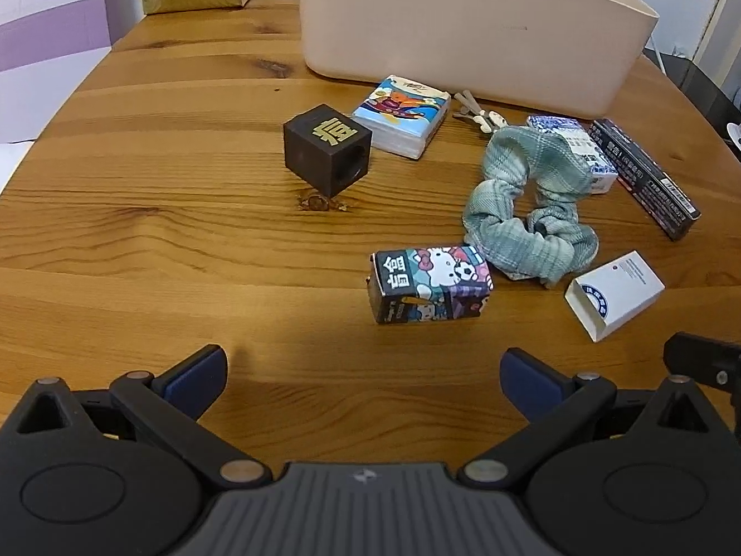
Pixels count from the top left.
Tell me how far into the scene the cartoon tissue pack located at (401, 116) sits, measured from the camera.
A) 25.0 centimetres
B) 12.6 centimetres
A
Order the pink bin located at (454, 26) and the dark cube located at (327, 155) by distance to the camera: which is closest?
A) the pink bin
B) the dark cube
B
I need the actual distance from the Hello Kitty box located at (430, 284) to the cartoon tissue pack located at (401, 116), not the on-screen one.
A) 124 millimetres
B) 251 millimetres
A
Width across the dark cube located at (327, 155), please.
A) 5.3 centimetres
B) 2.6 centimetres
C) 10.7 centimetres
A
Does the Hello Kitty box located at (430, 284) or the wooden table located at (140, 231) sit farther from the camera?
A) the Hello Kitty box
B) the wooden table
B
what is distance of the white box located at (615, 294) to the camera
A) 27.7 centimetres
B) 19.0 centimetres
B
